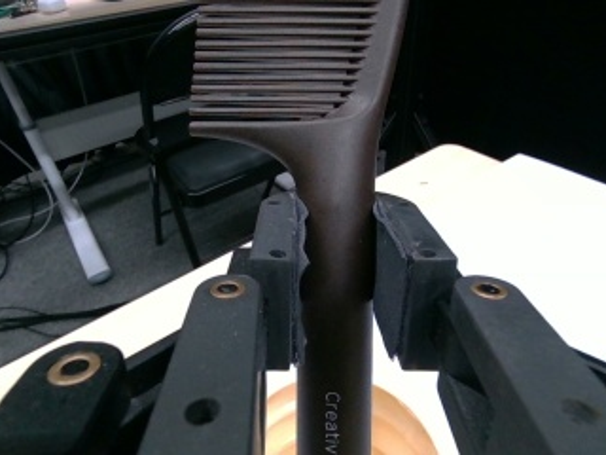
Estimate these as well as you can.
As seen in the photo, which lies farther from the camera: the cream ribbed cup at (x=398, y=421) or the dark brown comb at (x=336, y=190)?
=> The cream ribbed cup.
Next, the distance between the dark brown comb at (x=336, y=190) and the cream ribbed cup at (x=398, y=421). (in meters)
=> 0.130 m.
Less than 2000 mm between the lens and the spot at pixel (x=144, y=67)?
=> Yes.
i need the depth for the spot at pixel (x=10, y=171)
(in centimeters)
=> 150.6 cm.
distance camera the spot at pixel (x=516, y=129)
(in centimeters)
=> 117.9 cm.
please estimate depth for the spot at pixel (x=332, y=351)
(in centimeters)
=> 9.7 cm.
